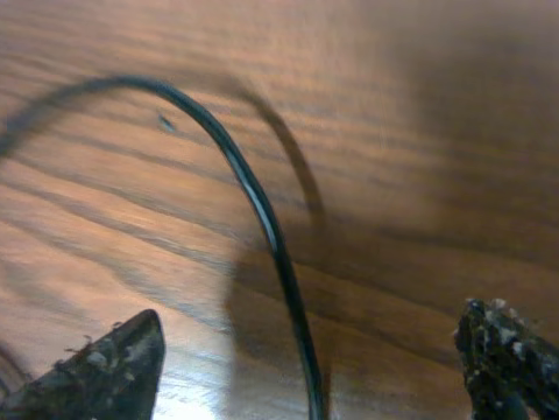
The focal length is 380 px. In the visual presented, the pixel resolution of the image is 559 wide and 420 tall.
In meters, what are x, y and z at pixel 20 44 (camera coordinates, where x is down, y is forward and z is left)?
(-0.073, 0.172, 0.114)

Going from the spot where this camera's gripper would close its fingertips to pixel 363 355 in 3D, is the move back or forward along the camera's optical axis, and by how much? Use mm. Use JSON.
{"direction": "forward", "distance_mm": 29}

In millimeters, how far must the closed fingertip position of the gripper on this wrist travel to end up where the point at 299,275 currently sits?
39

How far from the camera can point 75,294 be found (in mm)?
142

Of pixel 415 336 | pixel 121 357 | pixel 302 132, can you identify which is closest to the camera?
pixel 121 357

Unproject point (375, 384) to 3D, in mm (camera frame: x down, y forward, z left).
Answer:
(57, 121, -31)

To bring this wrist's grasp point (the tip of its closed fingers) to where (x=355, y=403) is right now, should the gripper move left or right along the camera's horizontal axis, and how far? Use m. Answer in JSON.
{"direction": "right", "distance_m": 0.019}

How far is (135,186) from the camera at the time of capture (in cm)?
14.9

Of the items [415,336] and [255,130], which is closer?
[415,336]

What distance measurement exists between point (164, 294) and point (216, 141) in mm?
60

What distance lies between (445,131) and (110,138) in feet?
0.43

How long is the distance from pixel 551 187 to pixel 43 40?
0.21 meters

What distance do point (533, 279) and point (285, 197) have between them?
0.09m

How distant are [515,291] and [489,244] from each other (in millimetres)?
17

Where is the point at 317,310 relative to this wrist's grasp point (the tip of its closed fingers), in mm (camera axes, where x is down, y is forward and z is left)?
(0, 34, -8)

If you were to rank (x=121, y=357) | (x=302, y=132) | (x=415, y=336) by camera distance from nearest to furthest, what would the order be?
1. (x=121, y=357)
2. (x=415, y=336)
3. (x=302, y=132)

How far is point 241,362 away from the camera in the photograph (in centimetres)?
12.8

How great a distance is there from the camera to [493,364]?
0.08 metres

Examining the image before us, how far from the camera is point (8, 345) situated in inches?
5.57

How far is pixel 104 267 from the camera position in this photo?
143 mm

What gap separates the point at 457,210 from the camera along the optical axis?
12.9cm

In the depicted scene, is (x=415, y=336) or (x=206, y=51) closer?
(x=415, y=336)

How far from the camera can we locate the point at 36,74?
167 millimetres

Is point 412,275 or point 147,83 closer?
point 412,275

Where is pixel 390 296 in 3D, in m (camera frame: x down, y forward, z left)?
(0.029, 0.126, -0.038)

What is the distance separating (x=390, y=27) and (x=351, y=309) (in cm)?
11.1

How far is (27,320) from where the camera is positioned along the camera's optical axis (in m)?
0.14
